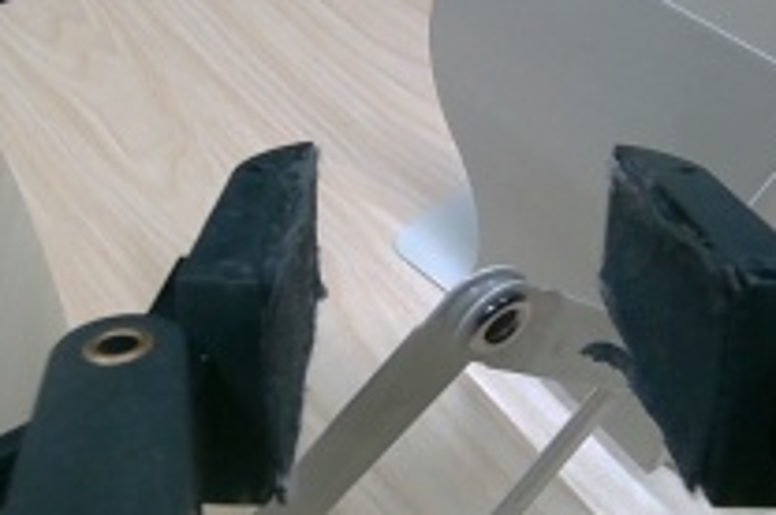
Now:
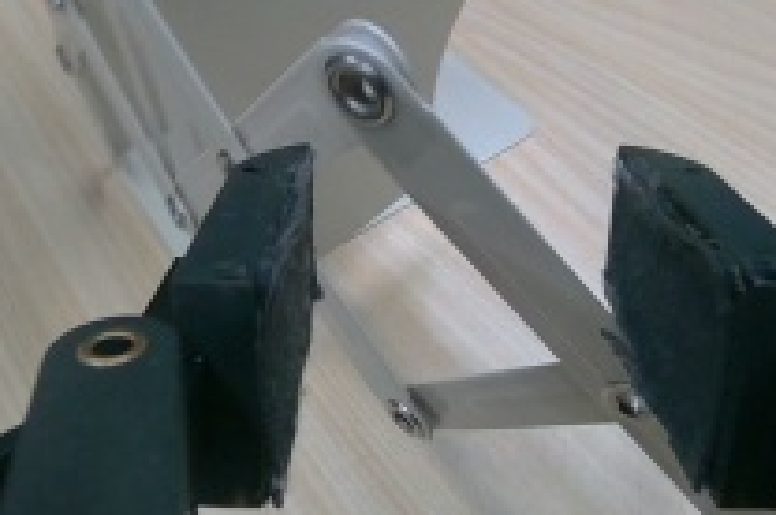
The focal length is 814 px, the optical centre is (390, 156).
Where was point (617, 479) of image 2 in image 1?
out of view
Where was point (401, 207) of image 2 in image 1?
hidden
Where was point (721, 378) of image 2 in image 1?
on the gripper
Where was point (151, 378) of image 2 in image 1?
on the gripper
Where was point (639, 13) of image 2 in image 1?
hidden
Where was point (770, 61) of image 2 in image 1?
hidden
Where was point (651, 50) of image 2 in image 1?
hidden
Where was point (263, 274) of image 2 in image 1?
on the gripper
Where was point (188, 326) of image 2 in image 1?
on the gripper
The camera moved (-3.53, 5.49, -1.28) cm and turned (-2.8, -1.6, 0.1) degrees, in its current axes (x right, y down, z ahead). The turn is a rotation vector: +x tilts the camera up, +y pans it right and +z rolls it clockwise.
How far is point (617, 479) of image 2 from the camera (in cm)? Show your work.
Same point in image 1: out of view, so can't triangulate
Estimated depth ~ 20.8 cm
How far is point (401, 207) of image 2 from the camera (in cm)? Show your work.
Same point in image 1: hidden, so can't triangulate
Estimated depth ~ 27.6 cm
